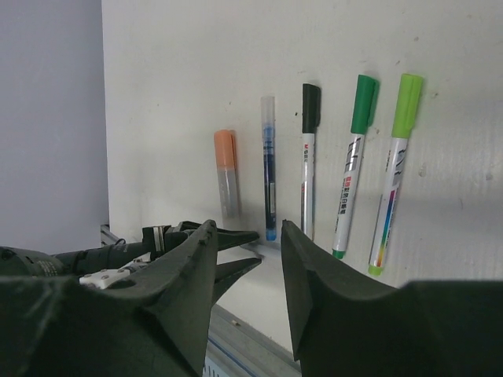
[request] To switch this shot from landscape to portrait, suppose you rotate it a quarter turn to the right, clockwise. Would the orange cap seen at x=224, y=137 then sit above or below the white pen seen at x=311, y=93?
[reply] above
[request] If crop_x is updated from the orange cap seen at x=224, y=137's center x to the white pen seen at x=311, y=93's center x, does the crop move toward the left or right?
[reply] right
